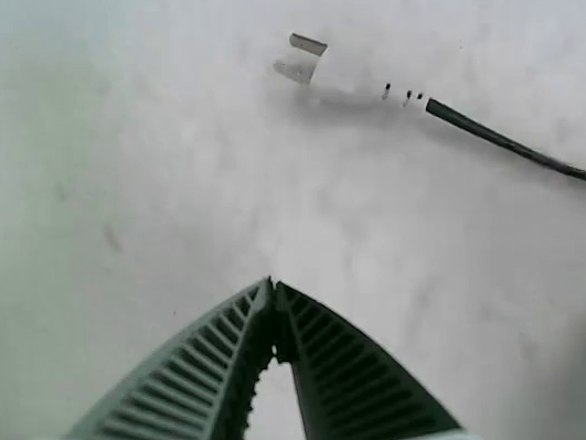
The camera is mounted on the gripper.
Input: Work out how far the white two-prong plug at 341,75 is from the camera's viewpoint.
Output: 15.0 centimeters
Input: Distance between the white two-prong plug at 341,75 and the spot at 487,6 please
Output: 5.0 centimeters
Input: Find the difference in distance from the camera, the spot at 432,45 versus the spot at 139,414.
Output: 6.9 centimeters
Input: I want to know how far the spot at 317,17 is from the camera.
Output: 15.8 centimeters
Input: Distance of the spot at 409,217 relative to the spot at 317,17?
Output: 7.0 centimeters
